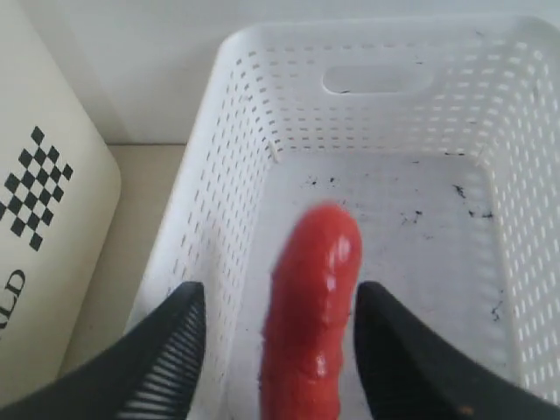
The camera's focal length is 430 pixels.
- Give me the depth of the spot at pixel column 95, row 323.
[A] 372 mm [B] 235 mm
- B
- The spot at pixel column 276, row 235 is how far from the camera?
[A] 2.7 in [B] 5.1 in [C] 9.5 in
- C
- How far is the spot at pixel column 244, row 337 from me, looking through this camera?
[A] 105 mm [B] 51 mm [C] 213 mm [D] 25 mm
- C
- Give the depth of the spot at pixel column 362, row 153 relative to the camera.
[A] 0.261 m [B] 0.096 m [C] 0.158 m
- A
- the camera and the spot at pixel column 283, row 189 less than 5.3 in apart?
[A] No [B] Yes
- A
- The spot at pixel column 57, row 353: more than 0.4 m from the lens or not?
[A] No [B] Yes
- A
